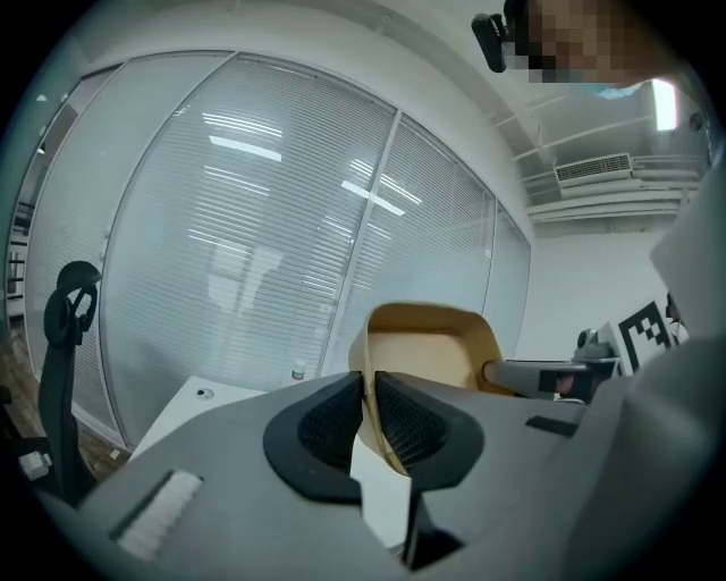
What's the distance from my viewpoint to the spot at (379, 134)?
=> Approximately 71.4 cm
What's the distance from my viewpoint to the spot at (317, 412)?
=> Approximately 6.2 cm
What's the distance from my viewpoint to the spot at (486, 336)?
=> Approximately 16.8 cm
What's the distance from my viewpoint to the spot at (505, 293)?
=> Approximately 125.4 cm
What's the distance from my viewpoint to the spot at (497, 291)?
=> Approximately 118.6 cm
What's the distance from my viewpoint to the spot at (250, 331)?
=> Approximately 55.6 cm
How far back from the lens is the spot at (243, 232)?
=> Approximately 52.5 cm
